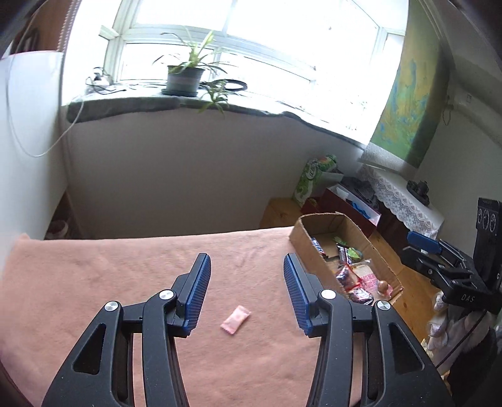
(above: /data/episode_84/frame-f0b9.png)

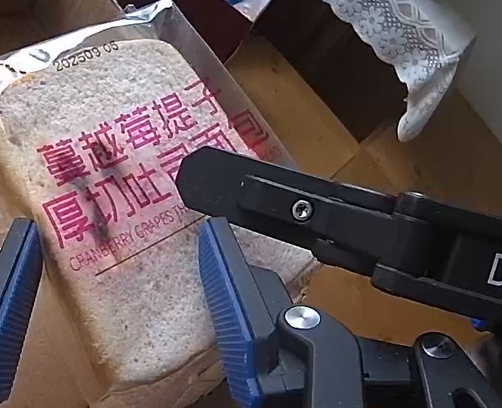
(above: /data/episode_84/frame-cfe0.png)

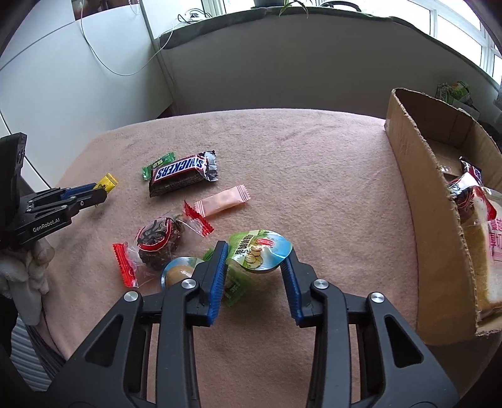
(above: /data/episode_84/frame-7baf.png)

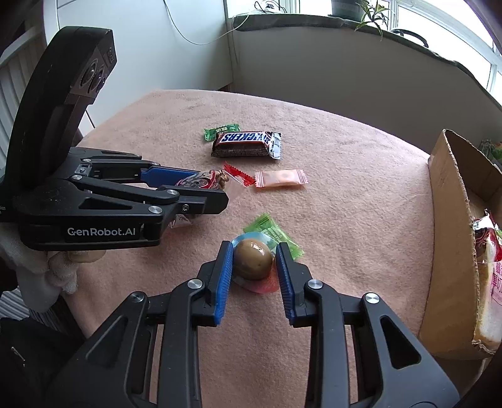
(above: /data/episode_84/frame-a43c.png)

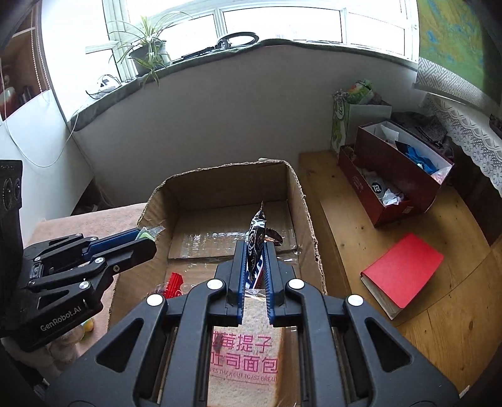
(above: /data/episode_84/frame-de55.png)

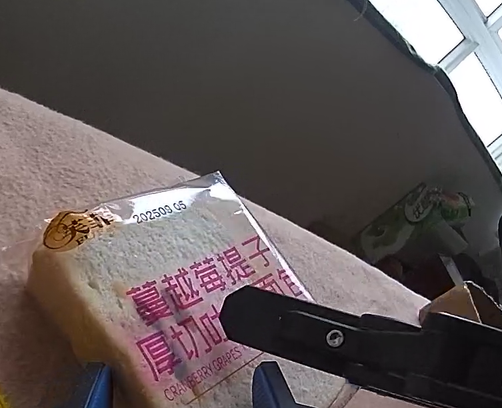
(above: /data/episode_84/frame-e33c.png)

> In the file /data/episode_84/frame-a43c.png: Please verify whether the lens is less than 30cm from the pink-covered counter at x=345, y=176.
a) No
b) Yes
b
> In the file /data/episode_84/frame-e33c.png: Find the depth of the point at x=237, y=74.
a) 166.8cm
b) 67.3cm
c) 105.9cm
b
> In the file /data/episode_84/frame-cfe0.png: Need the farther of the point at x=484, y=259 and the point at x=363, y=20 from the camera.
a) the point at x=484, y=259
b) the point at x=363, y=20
b
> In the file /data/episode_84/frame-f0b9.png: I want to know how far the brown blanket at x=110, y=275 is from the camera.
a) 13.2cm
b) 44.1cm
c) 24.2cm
c
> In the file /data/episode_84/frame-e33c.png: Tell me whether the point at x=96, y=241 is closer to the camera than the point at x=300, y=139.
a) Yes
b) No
a
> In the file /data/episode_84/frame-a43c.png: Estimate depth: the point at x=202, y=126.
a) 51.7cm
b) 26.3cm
b
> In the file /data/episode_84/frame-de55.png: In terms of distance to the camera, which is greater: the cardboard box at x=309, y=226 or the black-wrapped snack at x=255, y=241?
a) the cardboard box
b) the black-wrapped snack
a
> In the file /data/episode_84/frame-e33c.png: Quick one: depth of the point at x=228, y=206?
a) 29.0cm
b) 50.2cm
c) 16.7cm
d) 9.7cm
c
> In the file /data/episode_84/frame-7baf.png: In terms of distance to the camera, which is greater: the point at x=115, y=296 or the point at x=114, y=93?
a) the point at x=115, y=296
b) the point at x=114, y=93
b
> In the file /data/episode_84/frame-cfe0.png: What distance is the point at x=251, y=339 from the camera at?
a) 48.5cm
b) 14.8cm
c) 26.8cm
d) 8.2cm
d
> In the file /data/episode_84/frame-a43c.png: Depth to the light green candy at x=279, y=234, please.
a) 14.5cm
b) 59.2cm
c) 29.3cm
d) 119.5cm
a
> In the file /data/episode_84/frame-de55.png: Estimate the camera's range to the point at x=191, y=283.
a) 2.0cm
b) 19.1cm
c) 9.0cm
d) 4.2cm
b
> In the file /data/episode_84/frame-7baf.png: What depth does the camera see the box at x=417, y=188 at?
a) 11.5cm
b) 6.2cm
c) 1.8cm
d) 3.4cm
a
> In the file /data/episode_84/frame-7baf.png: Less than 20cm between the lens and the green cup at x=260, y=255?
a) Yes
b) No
a
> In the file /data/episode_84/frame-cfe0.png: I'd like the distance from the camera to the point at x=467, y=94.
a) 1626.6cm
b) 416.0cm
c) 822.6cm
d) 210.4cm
d
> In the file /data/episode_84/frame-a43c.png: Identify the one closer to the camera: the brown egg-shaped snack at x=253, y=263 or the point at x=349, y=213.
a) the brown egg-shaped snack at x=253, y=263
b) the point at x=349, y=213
a
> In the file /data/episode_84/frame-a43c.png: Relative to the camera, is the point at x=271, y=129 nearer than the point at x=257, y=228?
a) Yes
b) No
b
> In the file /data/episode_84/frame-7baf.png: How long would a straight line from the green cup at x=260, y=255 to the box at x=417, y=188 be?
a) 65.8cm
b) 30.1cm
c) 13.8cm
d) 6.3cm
c
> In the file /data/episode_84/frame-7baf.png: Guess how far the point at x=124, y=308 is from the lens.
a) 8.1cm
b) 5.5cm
b
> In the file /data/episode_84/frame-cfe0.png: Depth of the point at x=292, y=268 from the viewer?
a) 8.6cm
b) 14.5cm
b
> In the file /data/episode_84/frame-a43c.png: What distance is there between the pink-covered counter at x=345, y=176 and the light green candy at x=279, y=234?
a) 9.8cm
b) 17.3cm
a
